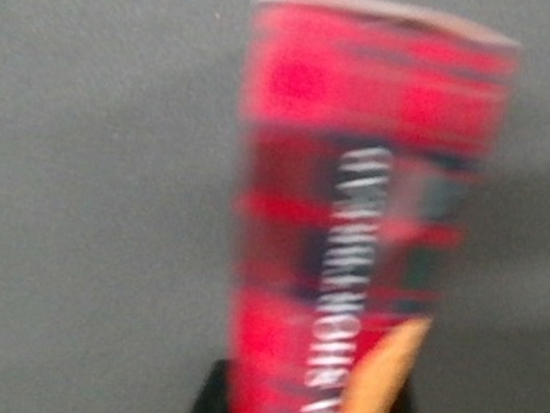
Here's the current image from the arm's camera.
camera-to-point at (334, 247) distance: 11.4 centimetres
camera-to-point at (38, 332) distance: 22.2 centimetres
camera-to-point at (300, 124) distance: 11.0 centimetres
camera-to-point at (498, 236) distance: 20.5 centimetres
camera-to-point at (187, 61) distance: 20.1 centimetres
